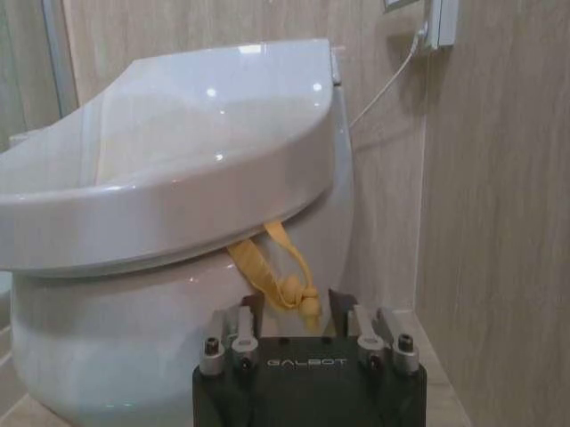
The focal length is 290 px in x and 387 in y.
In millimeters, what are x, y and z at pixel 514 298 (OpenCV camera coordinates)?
(322, 85, 408)

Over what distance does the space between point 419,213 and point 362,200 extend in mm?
160

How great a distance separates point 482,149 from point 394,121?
327mm

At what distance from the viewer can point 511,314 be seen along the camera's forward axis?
0.412 meters

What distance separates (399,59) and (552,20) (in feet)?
1.504

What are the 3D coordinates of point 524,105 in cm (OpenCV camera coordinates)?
(31.9, -11.6, 38.7)

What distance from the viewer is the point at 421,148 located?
784 millimetres

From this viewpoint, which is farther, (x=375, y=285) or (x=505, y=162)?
(x=375, y=285)

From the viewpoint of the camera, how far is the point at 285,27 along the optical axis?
795mm

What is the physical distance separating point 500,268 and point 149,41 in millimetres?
932

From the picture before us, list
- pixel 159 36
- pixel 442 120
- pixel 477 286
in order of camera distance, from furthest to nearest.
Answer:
pixel 159 36 > pixel 442 120 > pixel 477 286

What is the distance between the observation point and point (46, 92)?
0.801 metres

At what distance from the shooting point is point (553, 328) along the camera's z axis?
34.0 centimetres

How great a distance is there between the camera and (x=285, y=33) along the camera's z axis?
0.795 meters

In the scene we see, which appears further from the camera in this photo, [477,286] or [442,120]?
[442,120]

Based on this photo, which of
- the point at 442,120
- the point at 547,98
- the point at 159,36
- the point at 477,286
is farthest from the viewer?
the point at 159,36

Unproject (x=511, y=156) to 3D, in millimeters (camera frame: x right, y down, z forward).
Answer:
(322, -68, 412)

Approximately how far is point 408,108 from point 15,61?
104.5 centimetres

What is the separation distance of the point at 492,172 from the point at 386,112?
1.238 ft

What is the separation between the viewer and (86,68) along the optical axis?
0.835 m

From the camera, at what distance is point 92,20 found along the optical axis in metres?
0.819

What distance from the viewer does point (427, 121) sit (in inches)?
29.51

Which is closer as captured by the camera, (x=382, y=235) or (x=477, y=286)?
(x=477, y=286)
